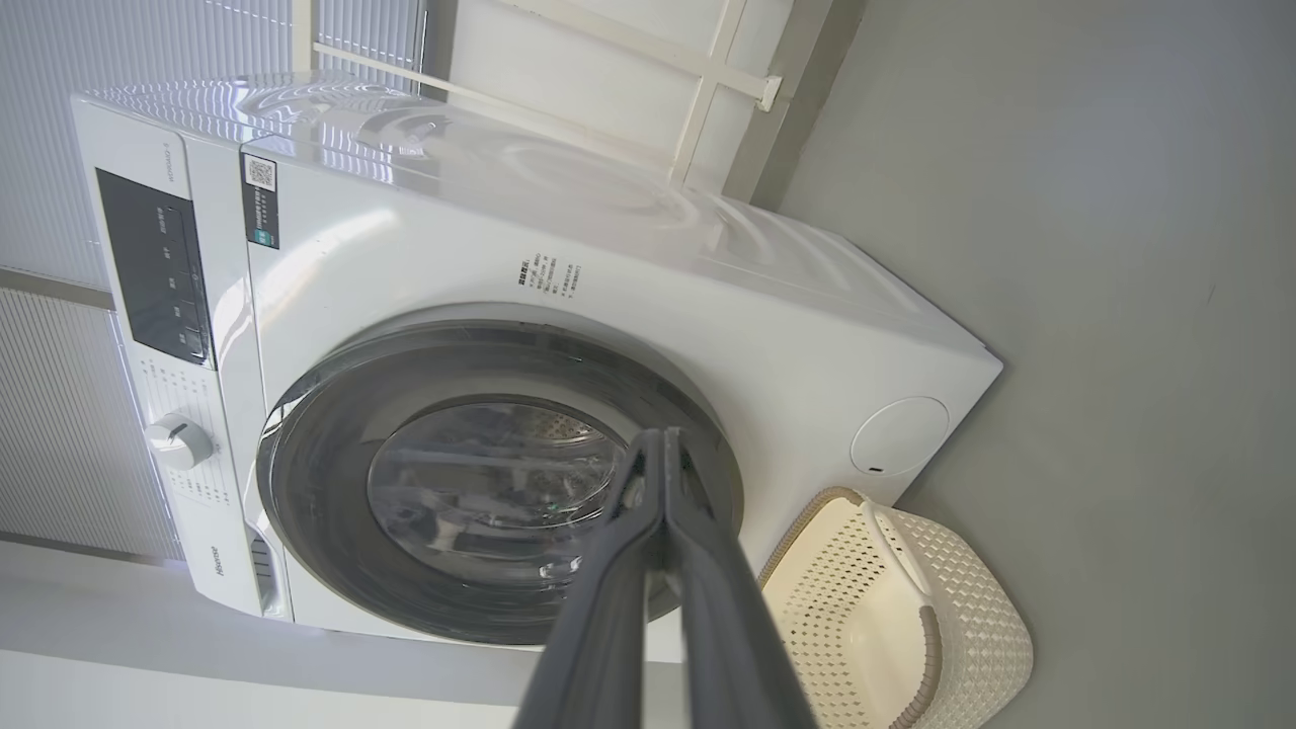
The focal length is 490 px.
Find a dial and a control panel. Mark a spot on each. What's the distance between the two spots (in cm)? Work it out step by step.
Dial: at (181, 440), depth: about 43.7 cm
Control panel: at (153, 262), depth: about 36.5 cm
Gap across the image: about 15.7 cm
Depth gap = 43.7 - 36.5 = 7.2 cm
Total distance = sqrt(gap across the image^2 + depth gap^2) = sqrt(15.7^2 + 7.2^2) = 17.3 cm
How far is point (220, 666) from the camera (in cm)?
135.2
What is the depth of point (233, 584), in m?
0.551
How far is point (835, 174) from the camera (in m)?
0.871
